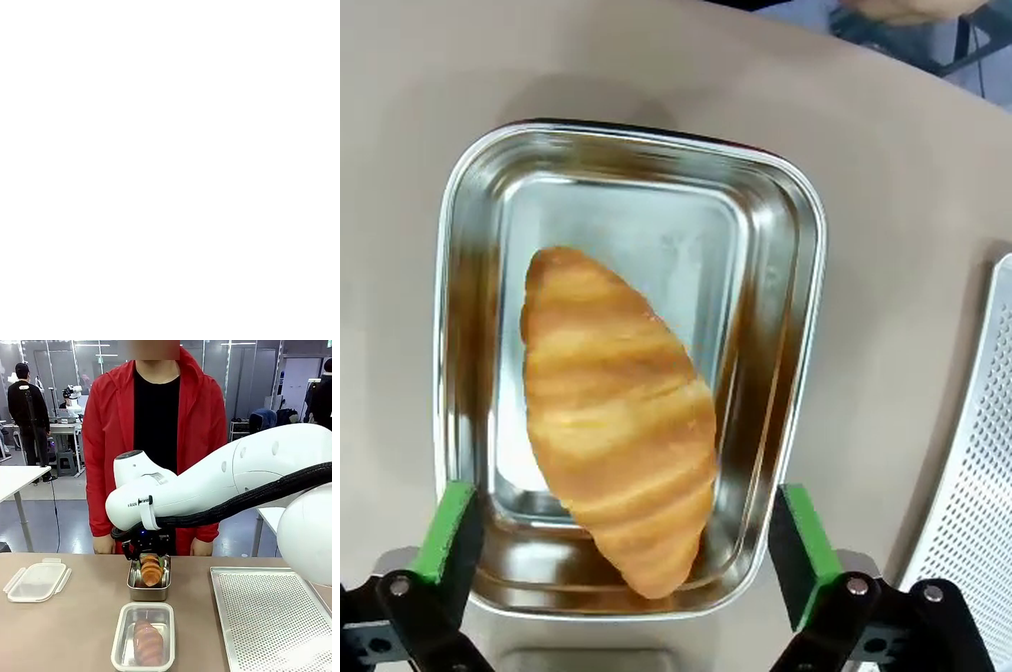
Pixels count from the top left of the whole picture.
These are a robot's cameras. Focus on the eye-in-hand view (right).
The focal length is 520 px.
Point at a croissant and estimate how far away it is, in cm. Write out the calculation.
Pixel: (617, 415)
Edges: (527, 427), (715, 417)
Size in pixels = sqrt((715 - 527)**2 + (427 - 417)**2) = 188 px
Real size ~ 6.8 cm
Distance from the camera = focal length * real size / size in pixels = 520 * 6.8 / 188 = 18.8 cm
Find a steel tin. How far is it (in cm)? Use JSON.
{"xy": [789, 270], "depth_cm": 18.2}
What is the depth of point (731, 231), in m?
0.211
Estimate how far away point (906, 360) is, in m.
0.244
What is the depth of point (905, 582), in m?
0.282
